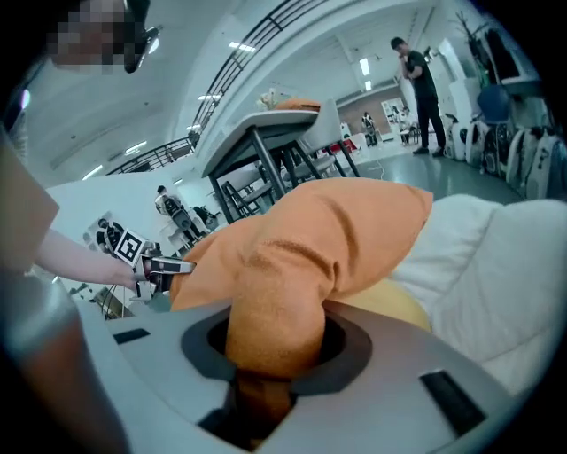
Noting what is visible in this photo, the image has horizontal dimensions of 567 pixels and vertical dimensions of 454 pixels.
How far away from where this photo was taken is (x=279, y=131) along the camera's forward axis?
0.579 meters

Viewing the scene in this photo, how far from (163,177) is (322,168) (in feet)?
14.050

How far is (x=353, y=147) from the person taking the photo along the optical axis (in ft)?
9.405

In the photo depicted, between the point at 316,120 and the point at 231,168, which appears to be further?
the point at 231,168

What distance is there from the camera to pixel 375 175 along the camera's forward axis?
52.12 inches

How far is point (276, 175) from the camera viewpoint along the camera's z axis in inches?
18.32

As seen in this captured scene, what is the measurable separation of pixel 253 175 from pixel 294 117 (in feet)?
2.787

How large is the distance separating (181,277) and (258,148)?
19.98 inches

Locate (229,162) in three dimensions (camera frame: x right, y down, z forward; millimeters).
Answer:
(-291, -373, 681)

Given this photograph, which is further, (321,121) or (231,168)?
(231,168)

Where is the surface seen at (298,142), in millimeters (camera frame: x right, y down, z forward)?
(91, -479, 662)

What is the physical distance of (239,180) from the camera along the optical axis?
4.345ft

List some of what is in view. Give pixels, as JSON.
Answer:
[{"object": "fabric", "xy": [270, 320]}, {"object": "person", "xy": [424, 80]}]

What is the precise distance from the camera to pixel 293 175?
82.5 cm

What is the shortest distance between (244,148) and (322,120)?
0.450 m

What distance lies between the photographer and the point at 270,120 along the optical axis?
472mm

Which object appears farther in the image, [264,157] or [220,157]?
[220,157]

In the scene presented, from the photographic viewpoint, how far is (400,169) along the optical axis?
113.5cm
